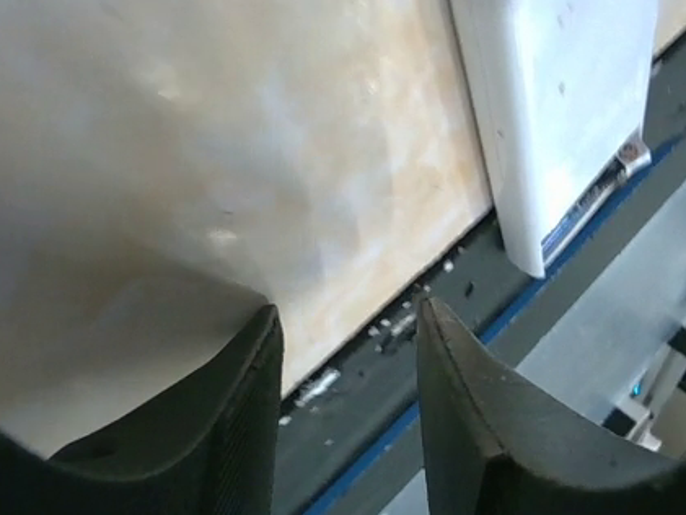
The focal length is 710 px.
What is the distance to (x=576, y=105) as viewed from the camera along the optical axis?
0.517 feet

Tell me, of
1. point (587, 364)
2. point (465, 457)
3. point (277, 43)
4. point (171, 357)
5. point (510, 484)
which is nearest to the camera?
point (510, 484)

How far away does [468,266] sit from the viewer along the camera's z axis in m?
0.214

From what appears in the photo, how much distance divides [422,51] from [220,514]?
95mm

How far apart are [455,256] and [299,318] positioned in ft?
0.206

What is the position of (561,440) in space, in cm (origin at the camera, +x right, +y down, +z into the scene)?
(2.5, 2.1, 8.0)

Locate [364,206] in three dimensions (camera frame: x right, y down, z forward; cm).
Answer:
(0.5, -1.1, 15.2)

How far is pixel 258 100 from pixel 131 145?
0.023 metres

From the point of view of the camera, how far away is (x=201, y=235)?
12.0 cm

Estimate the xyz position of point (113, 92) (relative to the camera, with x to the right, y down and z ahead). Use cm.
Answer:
(-3.0, -2.1, 9.1)

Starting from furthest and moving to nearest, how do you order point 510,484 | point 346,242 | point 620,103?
point 620,103, point 346,242, point 510,484

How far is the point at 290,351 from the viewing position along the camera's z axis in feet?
0.544

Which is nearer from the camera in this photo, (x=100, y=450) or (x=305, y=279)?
(x=100, y=450)

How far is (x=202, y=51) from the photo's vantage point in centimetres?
9.7

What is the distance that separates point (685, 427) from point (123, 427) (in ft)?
16.062

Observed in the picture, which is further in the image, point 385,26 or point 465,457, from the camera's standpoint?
point 385,26

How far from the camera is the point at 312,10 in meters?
0.108

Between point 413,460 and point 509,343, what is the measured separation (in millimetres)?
58

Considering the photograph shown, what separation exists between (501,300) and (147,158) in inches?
6.95

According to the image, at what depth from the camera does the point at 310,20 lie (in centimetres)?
10.9

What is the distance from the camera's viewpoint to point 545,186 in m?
0.174

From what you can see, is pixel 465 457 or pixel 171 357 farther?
pixel 171 357

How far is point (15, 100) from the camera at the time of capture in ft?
0.268
